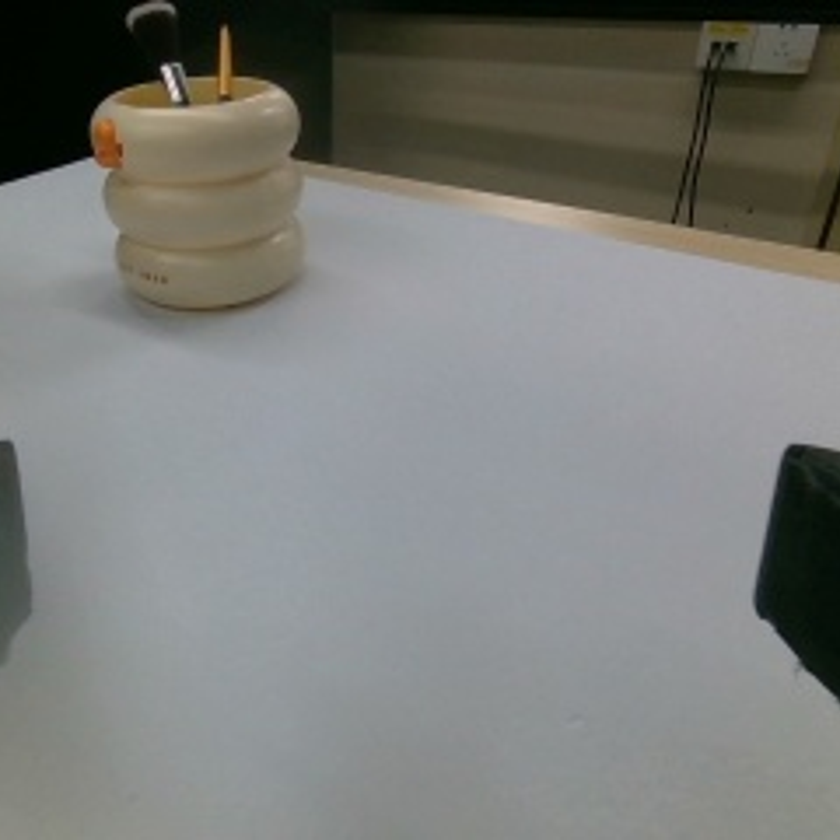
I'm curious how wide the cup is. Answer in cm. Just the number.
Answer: 9.4
